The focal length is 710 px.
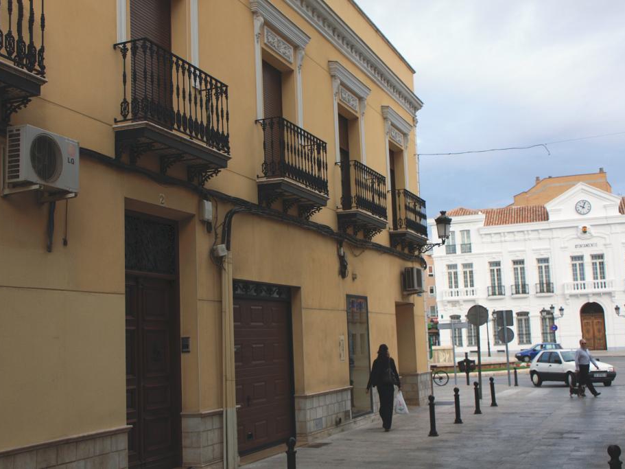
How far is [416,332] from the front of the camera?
19504 mm

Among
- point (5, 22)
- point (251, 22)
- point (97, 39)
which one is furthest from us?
point (251, 22)

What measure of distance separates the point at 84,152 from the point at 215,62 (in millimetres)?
3523

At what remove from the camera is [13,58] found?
6392 millimetres

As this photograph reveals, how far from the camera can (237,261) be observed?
10.7m

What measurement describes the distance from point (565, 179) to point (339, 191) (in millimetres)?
55050

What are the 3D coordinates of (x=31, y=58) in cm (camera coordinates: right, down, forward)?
(-260, -163, 653)

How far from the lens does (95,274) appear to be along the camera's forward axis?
7692 mm

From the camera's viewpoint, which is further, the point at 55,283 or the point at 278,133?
the point at 278,133

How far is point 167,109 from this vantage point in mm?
8550

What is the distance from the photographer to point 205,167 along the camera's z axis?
9.52m

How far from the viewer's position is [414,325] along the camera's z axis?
63.8ft

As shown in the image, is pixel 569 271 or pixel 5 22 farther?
pixel 569 271

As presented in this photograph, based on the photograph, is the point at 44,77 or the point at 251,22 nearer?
the point at 44,77

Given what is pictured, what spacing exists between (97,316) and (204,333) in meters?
2.21

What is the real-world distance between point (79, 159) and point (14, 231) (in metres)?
1.21

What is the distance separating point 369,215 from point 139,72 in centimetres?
714

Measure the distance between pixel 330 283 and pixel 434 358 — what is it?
26948 millimetres

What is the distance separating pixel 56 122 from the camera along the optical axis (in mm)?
7284

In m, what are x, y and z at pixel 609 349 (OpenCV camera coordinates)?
(22.71, 8.76, 54.67)

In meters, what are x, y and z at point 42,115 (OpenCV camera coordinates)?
(-2.71, -1.20, 7.10)

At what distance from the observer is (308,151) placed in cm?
1270

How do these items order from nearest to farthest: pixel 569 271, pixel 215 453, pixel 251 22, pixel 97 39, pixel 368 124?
pixel 97 39, pixel 215 453, pixel 251 22, pixel 368 124, pixel 569 271
